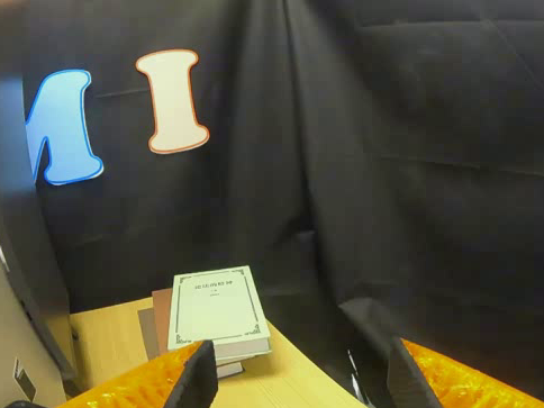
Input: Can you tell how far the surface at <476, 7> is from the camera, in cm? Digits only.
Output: 52.4
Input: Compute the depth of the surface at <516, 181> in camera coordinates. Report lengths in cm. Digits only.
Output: 54.8
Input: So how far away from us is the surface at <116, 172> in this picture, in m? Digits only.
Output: 0.738
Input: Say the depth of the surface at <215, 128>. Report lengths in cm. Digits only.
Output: 82.2
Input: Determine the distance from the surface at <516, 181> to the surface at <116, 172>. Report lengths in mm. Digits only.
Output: 815
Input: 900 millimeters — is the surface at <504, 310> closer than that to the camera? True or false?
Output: true
